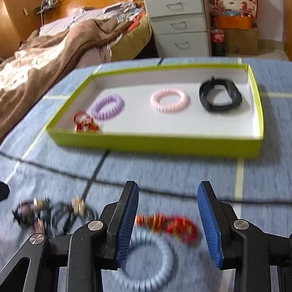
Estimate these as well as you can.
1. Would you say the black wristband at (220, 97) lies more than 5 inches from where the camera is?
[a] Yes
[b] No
[a] Yes
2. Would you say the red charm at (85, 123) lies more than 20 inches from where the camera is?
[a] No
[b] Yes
[a] No
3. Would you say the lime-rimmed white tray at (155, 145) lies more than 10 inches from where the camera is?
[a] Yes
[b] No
[b] No
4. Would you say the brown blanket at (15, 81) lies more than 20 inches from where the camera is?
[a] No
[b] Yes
[b] Yes
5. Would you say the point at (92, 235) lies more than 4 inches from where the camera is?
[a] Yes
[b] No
[b] No
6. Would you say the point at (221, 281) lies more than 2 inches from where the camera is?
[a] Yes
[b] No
[a] Yes
